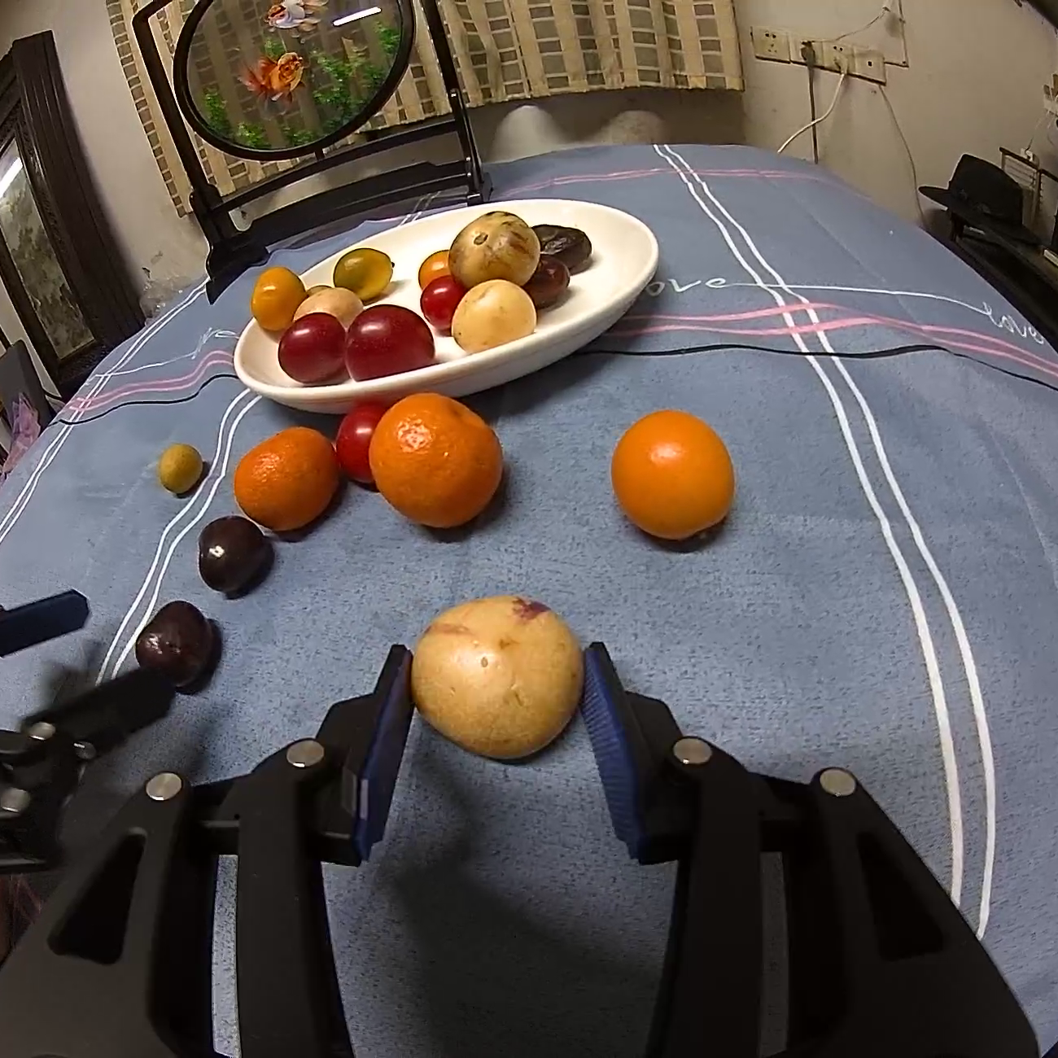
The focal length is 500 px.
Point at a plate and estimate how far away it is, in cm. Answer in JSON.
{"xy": [582, 321], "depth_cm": 18.5}
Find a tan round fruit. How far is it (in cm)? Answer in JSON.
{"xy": [496, 666], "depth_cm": 10.5}
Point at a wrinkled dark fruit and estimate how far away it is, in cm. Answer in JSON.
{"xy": [233, 545], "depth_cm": 17.0}
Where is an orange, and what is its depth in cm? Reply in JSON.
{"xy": [672, 472], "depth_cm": 13.3}
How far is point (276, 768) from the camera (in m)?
0.070
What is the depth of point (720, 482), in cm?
13.3
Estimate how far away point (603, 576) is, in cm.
15.0
